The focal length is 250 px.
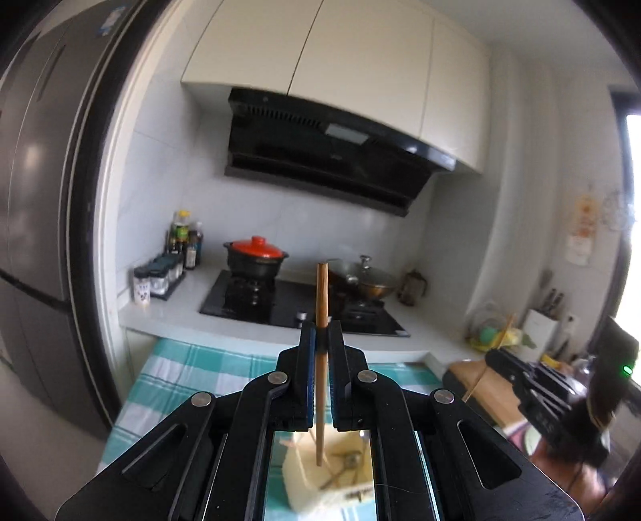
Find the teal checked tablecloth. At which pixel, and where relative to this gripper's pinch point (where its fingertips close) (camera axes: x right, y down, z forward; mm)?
(168, 373), offset (-365, 228, 352)

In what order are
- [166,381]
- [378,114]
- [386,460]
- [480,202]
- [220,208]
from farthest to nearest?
[220,208], [480,202], [378,114], [166,381], [386,460]

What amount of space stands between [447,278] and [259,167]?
3.250 feet

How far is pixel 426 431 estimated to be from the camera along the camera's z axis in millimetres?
62

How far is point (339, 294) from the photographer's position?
1.001m

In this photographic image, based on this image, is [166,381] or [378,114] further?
[378,114]

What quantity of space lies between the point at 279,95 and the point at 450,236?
971 millimetres

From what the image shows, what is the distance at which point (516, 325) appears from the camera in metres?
0.782

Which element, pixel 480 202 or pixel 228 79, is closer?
pixel 228 79

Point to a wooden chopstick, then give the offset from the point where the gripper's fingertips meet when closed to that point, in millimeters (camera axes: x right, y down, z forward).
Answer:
(321,361), offset (1, 10, -20)

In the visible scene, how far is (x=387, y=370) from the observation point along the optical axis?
0.729 m

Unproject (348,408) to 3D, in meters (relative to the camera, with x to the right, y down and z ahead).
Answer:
(0.010, 0.046, 0.069)

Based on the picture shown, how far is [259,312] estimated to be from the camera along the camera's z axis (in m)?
0.806

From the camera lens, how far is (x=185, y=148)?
859mm

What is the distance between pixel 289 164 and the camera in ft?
3.147

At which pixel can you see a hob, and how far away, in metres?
(257, 301), 0.876 metres

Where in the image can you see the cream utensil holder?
(309,485)

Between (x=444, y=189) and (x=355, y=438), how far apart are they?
1232 mm

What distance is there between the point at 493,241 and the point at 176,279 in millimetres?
1275

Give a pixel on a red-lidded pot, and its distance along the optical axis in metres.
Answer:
(257,257), 0.832 metres

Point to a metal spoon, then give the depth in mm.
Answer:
(348, 465), 362 mm

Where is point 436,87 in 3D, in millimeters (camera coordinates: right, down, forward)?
(481, -726, 728)

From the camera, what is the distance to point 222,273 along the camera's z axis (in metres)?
1.052
